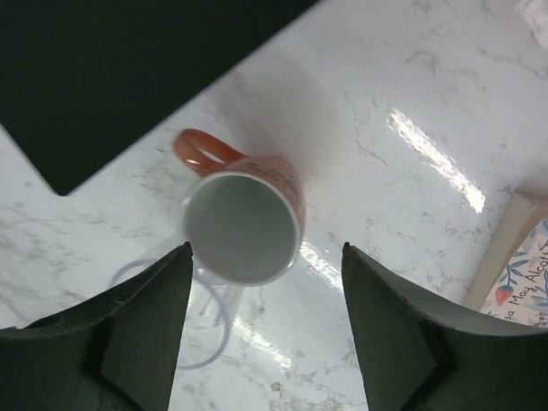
- Where along the depth axis is the spot at pixel (5,55), counting from the camera? Use metres.
- Roughly 0.278 m
- Taking 0.2 m as the threshold, is the spot at pixel (261,34) beyond it from the camera? Yes or no?
- Yes
- How far would I have to move to get from the spot at pixel (257,361) to the spot at pixel (261,34) in a straight line? Use metres.
- Roughly 0.284 m
- what depth is the spot at pixel (257,361) at
Use metres.
- Roughly 0.338 m
- Let me know the depth of the spot at pixel (43,66). Use metres.
- Roughly 0.275 m
